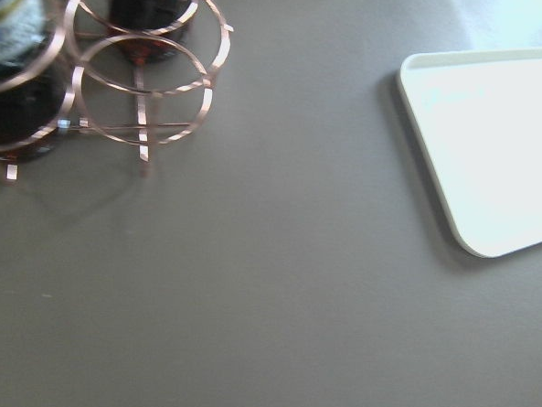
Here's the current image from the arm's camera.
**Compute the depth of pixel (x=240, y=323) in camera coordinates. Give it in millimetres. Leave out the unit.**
313

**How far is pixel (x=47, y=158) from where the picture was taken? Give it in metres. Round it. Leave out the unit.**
0.32

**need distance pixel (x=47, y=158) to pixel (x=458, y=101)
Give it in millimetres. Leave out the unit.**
386

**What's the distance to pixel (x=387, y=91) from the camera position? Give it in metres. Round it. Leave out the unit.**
0.42

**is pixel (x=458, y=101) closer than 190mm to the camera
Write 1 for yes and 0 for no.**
0

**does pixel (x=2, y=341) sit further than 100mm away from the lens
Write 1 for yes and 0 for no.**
1

